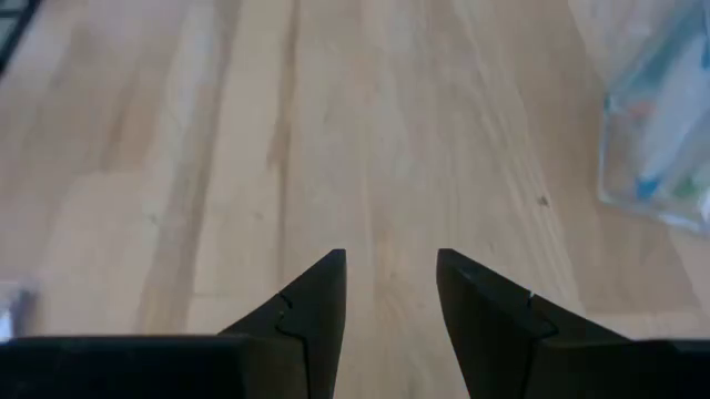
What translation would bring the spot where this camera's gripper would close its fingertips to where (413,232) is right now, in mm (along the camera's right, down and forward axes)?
(18, -3, 73)

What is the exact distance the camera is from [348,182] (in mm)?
199

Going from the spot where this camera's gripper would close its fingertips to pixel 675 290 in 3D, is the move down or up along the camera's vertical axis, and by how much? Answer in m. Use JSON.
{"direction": "down", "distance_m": 0.021}

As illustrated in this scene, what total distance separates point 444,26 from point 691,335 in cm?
21.6

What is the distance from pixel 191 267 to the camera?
0.19 metres

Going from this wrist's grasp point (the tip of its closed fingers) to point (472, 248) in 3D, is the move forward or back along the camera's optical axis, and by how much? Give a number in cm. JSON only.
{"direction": "forward", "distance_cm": 6.6}

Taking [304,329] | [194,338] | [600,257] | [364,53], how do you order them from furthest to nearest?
[364,53], [600,257], [304,329], [194,338]

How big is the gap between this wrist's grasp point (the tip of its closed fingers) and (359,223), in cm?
7.9

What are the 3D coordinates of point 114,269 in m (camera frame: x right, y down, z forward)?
(-0.130, 0.037, 0.192)

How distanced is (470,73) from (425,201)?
0.308 feet

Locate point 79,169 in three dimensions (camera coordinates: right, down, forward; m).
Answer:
(-0.176, -0.020, 0.225)

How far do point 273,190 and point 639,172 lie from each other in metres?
0.19

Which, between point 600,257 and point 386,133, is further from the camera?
point 386,133

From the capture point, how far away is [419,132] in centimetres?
20.8

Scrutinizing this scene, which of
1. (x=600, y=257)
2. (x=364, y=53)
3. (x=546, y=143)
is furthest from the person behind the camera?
(x=364, y=53)

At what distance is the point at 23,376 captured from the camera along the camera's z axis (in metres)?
0.04

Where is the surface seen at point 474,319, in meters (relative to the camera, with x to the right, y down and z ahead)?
(0.026, 0.026, 0.079)

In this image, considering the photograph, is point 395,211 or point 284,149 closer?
point 395,211

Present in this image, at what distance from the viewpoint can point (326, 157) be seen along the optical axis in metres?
0.21

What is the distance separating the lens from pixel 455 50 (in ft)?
0.77

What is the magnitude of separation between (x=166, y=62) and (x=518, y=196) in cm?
25.5

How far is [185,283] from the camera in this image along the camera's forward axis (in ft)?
0.60

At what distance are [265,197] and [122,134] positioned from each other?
0.381ft

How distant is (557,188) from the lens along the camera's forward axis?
0.601ft

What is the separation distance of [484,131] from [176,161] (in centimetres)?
18.4

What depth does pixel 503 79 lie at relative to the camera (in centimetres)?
21.9
